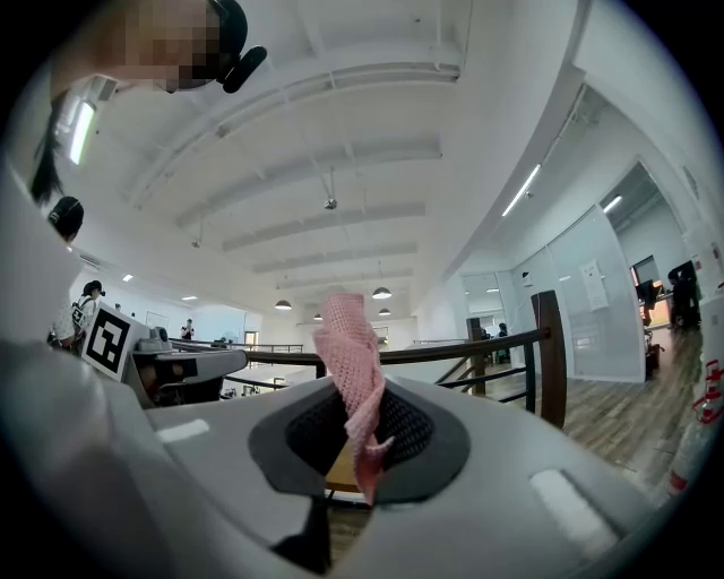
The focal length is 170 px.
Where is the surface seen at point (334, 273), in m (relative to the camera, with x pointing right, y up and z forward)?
(-1.014, 0.679, 6.406)

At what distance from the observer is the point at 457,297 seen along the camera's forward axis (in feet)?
11.857

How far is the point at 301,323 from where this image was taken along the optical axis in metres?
7.485

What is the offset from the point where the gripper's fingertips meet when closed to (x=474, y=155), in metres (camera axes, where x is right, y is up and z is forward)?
(1.268, 1.564, 1.298)

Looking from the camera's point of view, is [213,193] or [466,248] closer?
[466,248]

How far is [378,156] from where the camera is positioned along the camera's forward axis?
233.8cm

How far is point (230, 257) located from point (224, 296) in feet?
4.852

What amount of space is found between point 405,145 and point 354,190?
131.8 cm

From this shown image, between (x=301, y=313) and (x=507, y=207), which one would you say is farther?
(x=301, y=313)

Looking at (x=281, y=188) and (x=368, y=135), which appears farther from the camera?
(x=281, y=188)

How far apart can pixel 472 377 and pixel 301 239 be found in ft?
16.252

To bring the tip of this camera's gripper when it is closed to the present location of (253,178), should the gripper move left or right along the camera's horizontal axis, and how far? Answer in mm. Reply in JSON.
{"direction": "left", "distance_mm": 1966}

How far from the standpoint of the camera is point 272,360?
44.48 inches

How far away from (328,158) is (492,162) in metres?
2.392

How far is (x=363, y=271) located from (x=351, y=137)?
4623mm

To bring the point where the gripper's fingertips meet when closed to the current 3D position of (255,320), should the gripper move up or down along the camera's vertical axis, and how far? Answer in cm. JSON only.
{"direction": "down", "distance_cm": 117.7}

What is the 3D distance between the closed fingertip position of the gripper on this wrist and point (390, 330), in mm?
7451

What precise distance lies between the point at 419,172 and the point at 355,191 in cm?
129.7

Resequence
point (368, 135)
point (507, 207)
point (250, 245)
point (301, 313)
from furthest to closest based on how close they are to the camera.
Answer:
point (301, 313)
point (250, 245)
point (368, 135)
point (507, 207)

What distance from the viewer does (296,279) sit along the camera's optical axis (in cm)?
664.2

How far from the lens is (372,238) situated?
4722 millimetres

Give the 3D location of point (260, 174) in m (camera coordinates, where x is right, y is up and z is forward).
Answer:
(-1.807, 2.100, 2.486)

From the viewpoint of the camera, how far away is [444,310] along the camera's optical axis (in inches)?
159.80

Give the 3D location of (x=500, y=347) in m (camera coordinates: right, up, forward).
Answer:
(0.939, -0.382, 0.939)

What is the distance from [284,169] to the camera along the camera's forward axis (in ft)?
8.173

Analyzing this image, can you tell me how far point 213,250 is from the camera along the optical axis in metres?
4.581

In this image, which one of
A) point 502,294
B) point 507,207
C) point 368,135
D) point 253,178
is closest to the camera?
point 507,207
